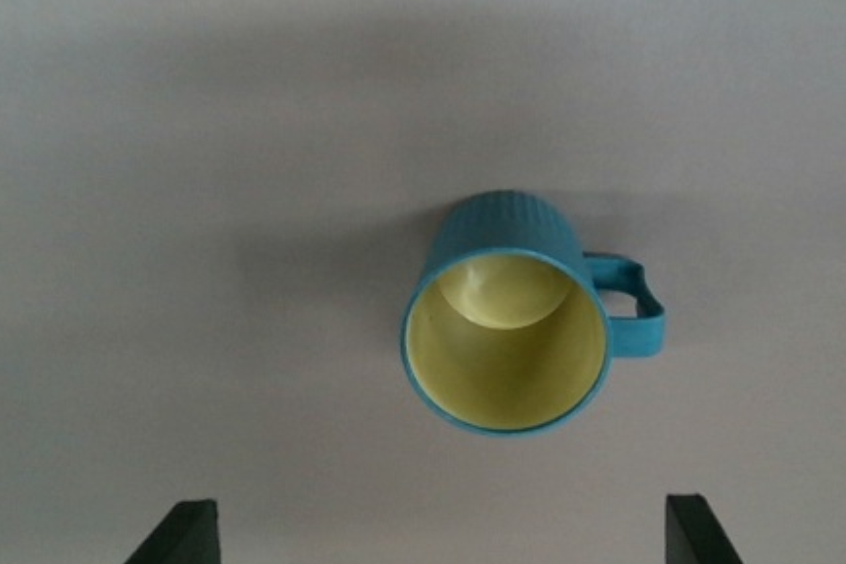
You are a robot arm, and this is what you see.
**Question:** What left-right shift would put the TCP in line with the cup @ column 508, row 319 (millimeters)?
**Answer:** Right: 21 mm.

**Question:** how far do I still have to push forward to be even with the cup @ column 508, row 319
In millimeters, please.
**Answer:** About 229 mm.

